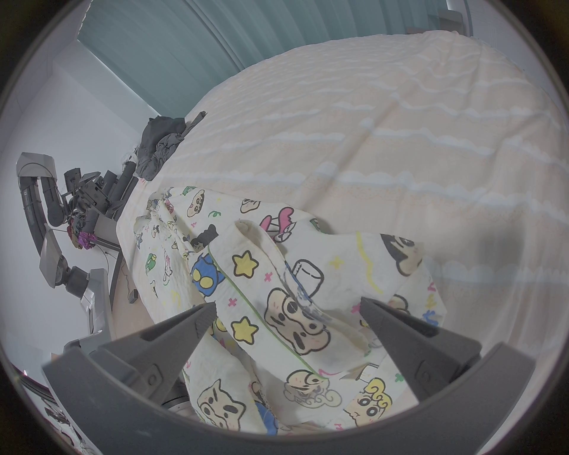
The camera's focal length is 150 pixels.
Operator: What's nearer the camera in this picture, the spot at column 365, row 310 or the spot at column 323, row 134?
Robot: The spot at column 365, row 310
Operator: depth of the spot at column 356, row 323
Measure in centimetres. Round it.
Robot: 9 cm
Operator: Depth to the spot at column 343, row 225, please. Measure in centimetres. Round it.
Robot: 13 cm
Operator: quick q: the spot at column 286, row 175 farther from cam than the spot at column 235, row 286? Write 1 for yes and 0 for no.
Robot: 1
